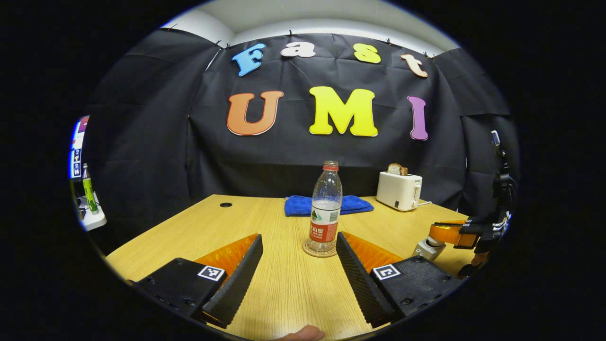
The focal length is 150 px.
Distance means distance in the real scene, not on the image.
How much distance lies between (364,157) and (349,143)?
106 millimetres

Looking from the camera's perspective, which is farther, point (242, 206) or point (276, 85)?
point (276, 85)

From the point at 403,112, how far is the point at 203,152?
1.107 m

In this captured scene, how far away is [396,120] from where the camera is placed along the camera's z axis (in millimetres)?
641

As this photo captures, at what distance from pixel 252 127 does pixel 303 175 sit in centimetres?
35.4

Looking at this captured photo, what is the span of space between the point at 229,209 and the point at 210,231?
179mm

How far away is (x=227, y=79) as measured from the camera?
642mm

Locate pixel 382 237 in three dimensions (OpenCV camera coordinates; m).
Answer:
(0.213, 0.191, 0.328)

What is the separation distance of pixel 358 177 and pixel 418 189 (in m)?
0.294

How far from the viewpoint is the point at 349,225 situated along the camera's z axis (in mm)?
418

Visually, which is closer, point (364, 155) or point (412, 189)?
point (412, 189)

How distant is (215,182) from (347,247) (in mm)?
767

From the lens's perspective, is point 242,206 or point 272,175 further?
point 272,175

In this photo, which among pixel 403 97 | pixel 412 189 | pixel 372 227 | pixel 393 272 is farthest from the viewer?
pixel 403 97

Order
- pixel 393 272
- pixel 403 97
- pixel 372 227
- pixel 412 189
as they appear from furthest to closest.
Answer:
pixel 403 97 > pixel 412 189 > pixel 372 227 > pixel 393 272

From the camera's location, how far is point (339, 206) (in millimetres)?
280

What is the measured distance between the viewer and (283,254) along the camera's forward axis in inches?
10.91

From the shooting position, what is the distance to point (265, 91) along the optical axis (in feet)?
2.164

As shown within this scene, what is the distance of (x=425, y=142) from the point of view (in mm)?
616

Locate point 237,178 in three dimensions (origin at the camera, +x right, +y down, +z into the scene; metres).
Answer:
(-0.314, 0.026, 0.688)

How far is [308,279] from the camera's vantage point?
0.656 ft

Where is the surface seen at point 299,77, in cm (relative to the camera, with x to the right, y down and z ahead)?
(-1.1, -56.9, 64.1)

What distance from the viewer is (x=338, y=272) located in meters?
0.217
